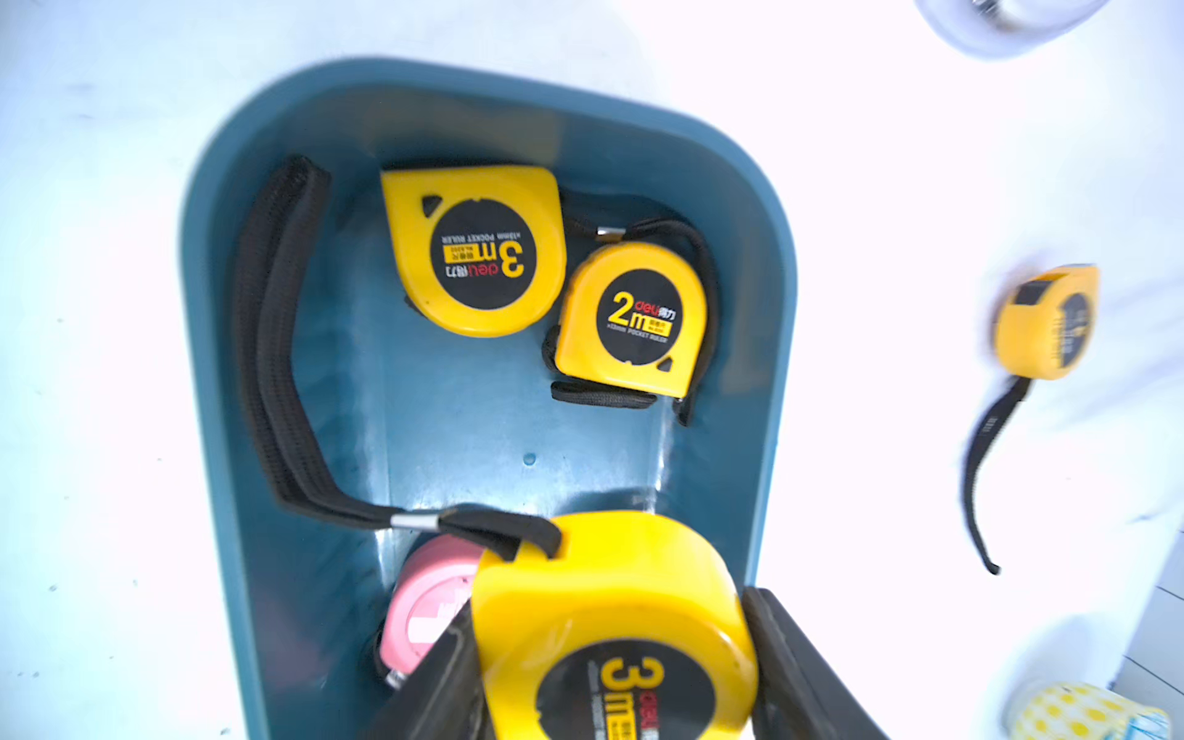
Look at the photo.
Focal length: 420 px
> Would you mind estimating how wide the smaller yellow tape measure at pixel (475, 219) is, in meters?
~0.056 meters
